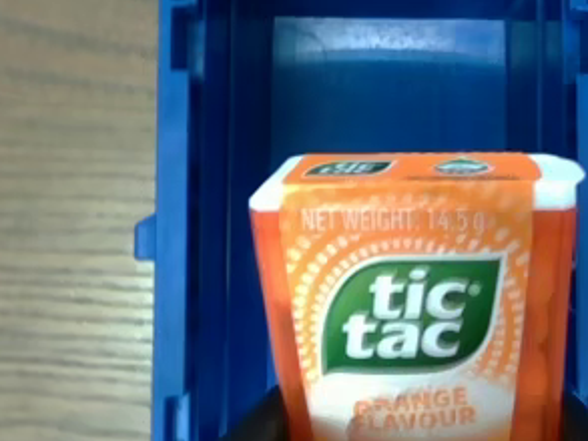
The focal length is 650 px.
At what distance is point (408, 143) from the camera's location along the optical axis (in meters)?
0.22

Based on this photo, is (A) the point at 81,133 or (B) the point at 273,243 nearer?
(B) the point at 273,243

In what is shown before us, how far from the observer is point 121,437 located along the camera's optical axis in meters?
0.23

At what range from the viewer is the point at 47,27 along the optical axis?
23.5cm

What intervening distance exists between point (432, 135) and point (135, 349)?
122 millimetres

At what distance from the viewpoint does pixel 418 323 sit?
0.255 ft

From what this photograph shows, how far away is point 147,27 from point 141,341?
0.347ft

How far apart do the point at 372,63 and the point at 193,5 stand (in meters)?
0.09

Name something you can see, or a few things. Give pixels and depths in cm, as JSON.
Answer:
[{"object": "orange candy box", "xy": [424, 337], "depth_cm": 7.8}]

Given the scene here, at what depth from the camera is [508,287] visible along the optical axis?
75 millimetres

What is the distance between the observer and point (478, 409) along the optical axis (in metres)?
0.08

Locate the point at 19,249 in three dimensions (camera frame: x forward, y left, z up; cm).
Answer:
(23.6, 8.9, -0.9)

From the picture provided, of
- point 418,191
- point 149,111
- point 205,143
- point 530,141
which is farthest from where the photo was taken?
point 149,111

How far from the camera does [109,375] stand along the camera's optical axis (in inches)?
9.07

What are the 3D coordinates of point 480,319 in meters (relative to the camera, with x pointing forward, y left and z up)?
(0.076, -0.022, -0.012)

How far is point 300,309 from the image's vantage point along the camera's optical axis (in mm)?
80

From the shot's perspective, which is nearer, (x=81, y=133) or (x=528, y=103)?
(x=528, y=103)

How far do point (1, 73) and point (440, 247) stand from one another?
206mm
